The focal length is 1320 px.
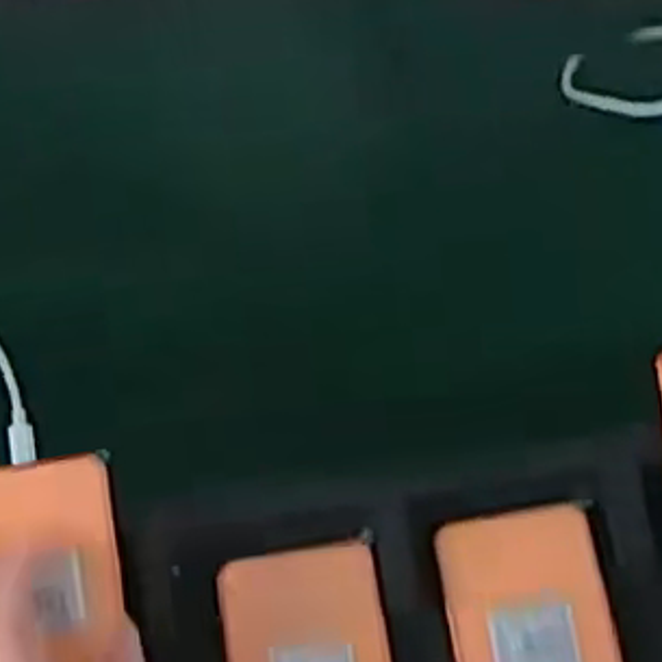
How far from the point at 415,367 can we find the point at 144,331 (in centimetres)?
14.3

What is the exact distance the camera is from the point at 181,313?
693 millimetres

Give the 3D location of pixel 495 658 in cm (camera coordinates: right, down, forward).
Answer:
(7.6, 15.2, 62.5)

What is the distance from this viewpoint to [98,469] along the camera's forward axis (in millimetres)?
625

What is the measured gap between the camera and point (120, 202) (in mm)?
679

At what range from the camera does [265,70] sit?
2.234 ft

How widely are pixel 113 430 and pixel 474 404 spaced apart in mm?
188

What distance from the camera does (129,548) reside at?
0.632m

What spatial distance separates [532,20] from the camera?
65.9 cm

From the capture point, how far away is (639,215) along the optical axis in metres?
0.660

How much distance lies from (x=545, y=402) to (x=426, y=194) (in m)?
0.123

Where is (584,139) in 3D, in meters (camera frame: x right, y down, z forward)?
(0.126, -0.095, 0.664)

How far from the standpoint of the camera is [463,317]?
693mm

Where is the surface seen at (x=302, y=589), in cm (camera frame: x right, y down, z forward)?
(-1.4, 12.2, 63.0)

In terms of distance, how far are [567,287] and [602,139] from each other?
76 mm

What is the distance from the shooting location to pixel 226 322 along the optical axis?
69.7cm

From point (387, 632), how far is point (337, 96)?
0.887 feet

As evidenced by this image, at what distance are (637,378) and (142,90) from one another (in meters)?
0.289
